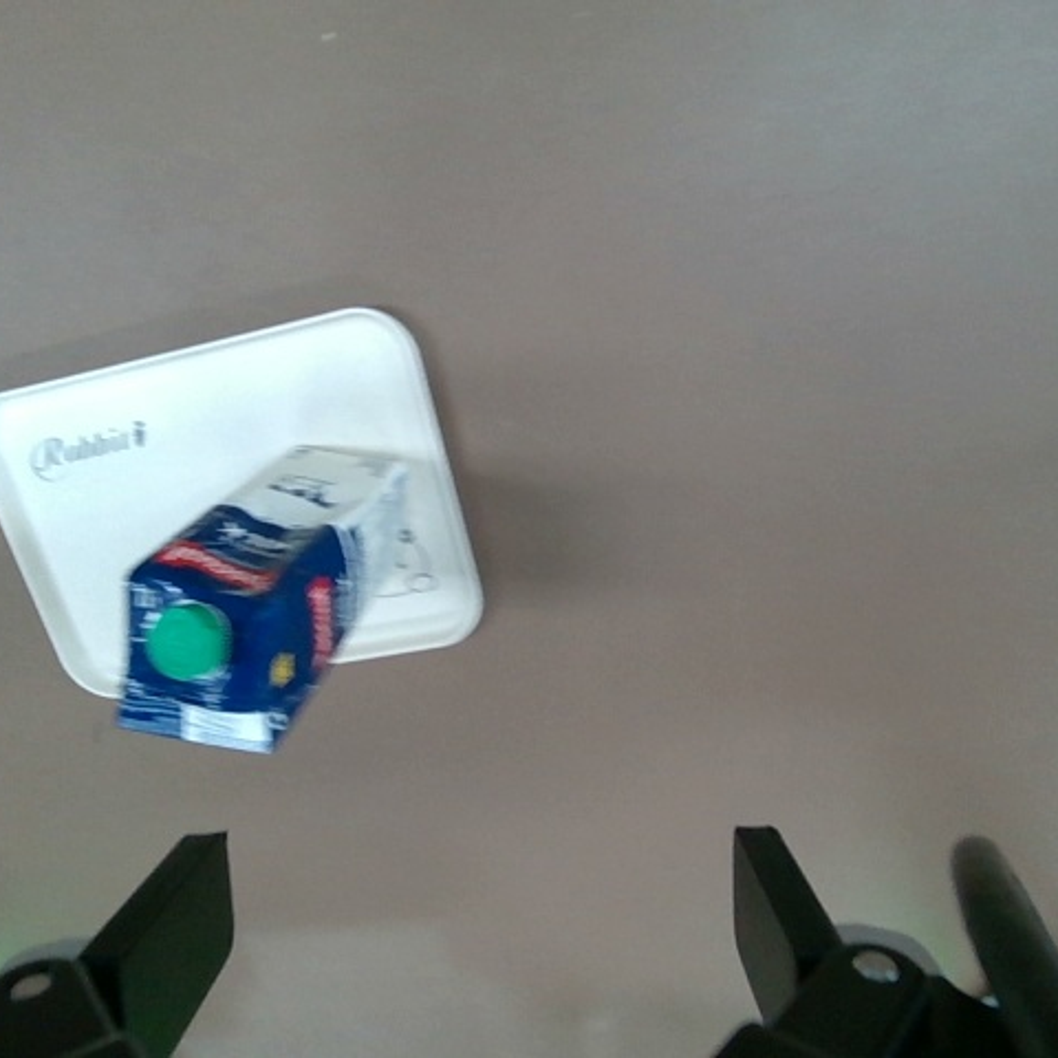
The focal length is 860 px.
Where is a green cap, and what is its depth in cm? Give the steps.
Location: (188, 644)
Endpoints: (146, 641), (230, 641)
Size in pixels = 230 - 146 = 84 px
Physical size ~ 3.6 cm
Distance = focal length * physical size / size in pixels = 860 * 3.6 / 84 = 36.9 cm
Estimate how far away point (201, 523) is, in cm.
40.7
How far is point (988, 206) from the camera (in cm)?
44.9
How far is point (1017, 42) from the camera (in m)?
0.424
